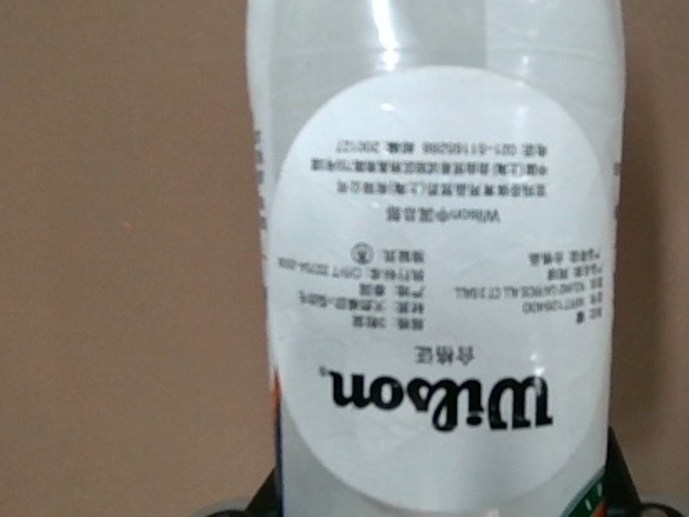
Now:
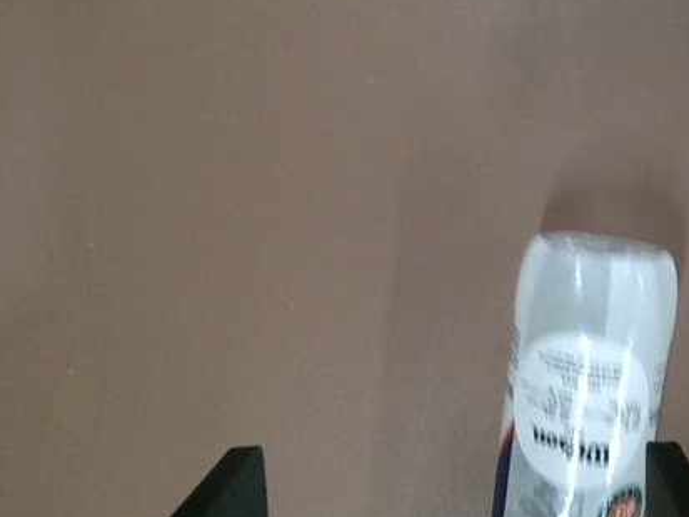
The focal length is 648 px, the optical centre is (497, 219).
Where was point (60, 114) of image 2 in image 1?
out of view
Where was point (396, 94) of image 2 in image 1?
out of view
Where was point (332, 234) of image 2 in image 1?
[163, 128]
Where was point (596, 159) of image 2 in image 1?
out of view
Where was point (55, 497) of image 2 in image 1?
out of view
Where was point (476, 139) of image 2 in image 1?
out of view
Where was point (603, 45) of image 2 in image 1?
out of view
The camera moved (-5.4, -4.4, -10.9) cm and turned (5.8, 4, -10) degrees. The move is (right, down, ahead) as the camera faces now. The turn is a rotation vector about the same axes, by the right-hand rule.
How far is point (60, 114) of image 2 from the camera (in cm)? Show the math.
Match in image 1: out of view, so can't triangulate
Depth ≈ 37.6 cm
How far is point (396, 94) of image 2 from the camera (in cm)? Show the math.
Match in image 1: out of view, so can't triangulate
Depth ≈ 35.1 cm
